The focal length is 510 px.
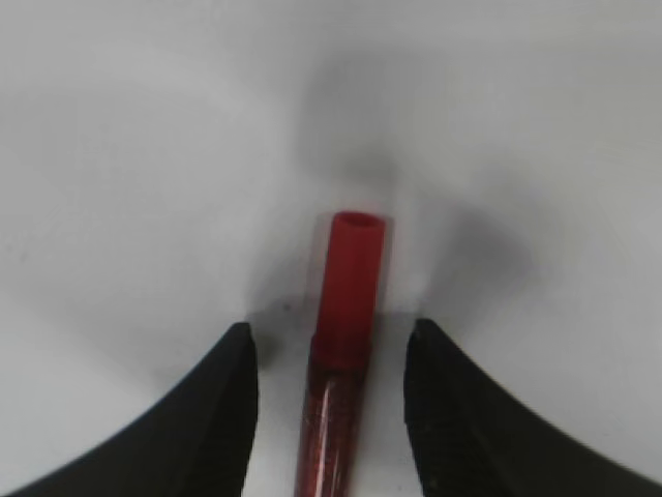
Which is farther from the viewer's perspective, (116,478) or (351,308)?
(351,308)

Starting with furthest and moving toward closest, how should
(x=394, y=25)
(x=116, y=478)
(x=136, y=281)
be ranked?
(x=136, y=281), (x=394, y=25), (x=116, y=478)

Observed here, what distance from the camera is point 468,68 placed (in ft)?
0.345

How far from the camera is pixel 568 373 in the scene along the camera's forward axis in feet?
0.412

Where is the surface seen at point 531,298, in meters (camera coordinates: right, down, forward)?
(0.046, 0.016, 0.120)

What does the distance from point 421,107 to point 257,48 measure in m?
0.037

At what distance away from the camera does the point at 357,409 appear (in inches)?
4.69

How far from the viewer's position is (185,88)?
0.358ft

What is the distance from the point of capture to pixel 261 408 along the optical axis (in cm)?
13.3

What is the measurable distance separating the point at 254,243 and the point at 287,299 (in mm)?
16

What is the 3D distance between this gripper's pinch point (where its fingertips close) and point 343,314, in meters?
0.014

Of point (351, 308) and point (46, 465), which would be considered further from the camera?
point (46, 465)

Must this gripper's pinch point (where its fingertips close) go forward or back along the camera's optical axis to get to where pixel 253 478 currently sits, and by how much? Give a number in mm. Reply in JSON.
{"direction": "forward", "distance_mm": 19}

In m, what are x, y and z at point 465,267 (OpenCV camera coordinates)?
(0.031, 0.009, 0.118)

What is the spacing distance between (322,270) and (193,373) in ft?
0.128

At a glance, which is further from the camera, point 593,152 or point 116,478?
point 593,152

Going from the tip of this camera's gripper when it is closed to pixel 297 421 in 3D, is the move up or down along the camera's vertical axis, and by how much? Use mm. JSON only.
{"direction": "down", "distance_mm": 25}

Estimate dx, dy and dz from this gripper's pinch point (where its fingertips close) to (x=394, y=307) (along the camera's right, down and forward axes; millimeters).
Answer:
(16, -7, 1)

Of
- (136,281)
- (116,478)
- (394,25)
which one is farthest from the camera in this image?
(136,281)

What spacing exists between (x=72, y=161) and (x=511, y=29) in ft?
0.323

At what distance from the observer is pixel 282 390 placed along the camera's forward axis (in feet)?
0.430

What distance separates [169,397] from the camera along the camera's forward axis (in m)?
0.086

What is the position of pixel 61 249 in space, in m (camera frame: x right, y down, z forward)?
(-0.065, 0.005, 0.122)

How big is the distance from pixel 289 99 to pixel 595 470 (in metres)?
0.085

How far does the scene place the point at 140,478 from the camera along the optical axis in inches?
2.49

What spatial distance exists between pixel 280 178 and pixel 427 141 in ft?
0.110

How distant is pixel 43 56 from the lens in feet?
0.357
